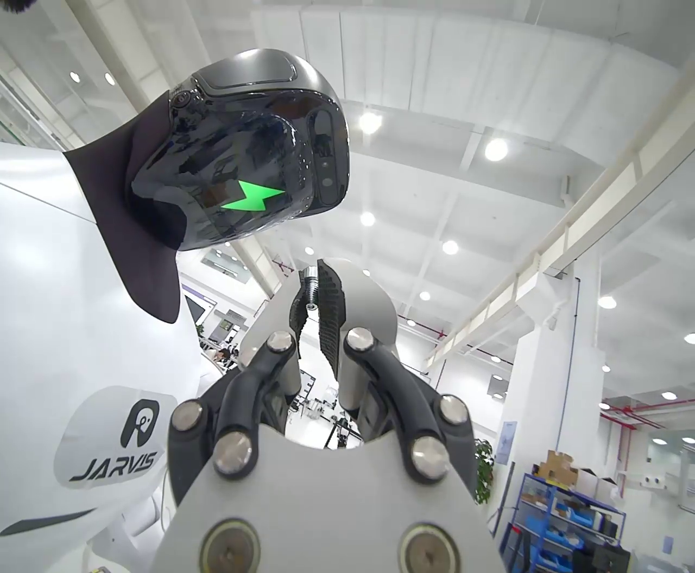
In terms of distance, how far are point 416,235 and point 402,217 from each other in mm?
553

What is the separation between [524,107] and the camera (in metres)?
3.076

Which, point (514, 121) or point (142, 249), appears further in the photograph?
point (514, 121)

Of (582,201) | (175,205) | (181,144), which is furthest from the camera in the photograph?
(582,201)

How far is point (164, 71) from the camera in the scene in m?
4.306

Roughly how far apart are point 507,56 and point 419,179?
201.0cm

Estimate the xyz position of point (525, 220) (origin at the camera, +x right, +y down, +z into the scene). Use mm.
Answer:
(3216, -943, 4215)

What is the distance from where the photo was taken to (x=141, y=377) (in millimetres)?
184

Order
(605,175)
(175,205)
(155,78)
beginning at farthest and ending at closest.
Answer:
(155,78), (605,175), (175,205)

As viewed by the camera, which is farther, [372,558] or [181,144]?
[181,144]

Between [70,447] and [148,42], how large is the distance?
6.073 meters

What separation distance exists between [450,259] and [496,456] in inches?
154.45

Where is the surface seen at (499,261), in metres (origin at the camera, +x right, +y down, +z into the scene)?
(3.329, -0.312, 5.121)

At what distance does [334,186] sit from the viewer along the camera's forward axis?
29.7cm

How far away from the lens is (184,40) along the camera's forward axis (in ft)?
12.662

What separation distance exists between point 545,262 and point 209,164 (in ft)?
17.074

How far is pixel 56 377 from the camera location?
131 mm

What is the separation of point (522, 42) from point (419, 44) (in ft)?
3.733

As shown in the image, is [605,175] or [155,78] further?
[155,78]

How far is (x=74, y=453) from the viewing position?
13.5 cm

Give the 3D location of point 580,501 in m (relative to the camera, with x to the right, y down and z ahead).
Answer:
(4.155, 3.753, 3.822)

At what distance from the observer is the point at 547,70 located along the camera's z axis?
265.1cm

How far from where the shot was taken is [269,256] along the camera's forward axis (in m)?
8.310
